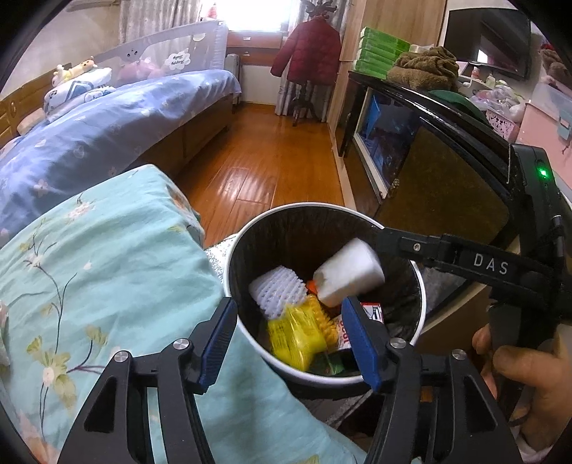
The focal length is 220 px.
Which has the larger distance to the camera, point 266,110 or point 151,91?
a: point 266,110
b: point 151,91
a
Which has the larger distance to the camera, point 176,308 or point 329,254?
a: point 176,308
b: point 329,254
b
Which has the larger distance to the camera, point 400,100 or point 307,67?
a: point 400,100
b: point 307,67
b
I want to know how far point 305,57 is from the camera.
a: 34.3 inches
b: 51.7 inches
b
